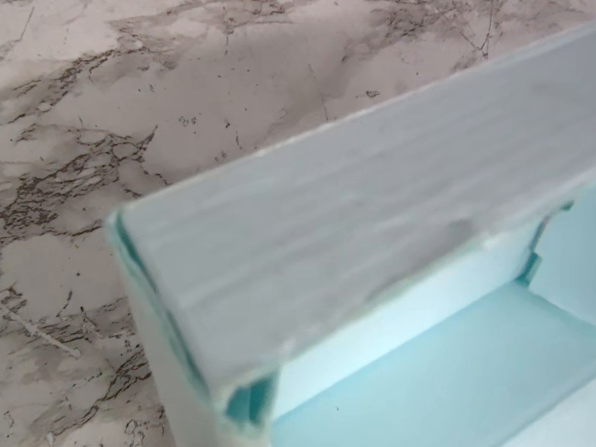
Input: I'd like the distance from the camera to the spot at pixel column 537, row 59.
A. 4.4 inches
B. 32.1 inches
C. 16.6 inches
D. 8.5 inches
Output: A
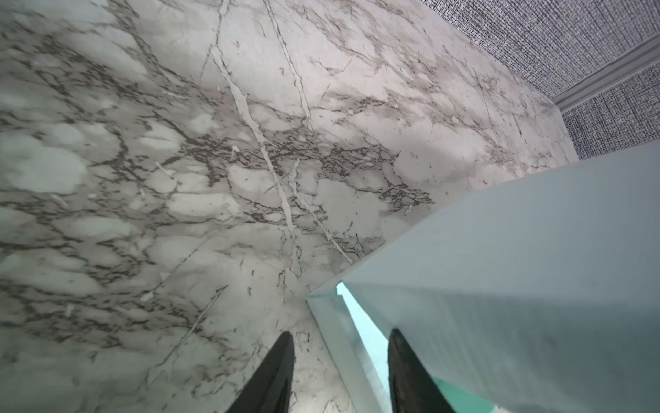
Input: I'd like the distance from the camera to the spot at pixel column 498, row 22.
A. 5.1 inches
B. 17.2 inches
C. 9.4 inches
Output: B
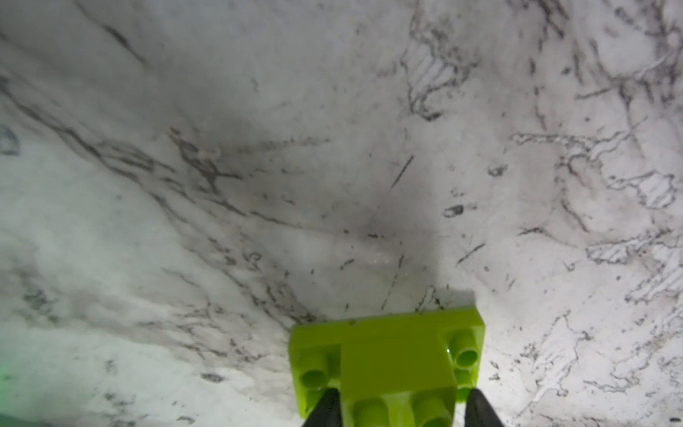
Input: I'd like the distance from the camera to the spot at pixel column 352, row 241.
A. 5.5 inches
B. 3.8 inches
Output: B
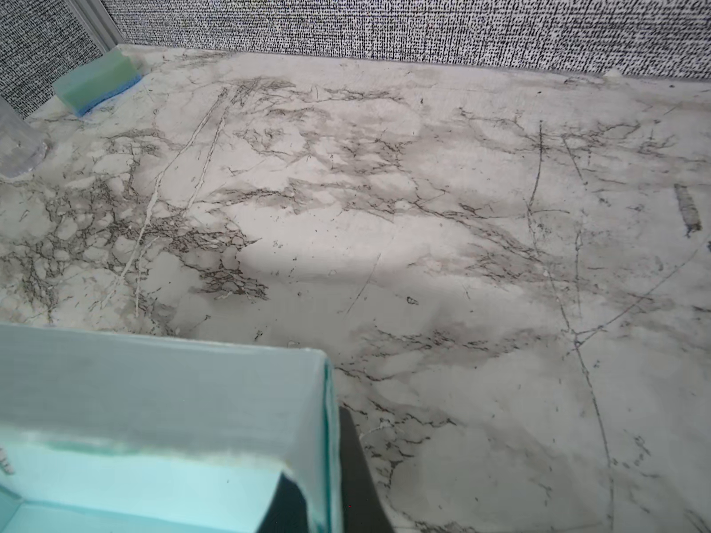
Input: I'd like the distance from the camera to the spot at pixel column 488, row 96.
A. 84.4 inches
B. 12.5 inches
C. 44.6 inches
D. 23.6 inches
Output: B
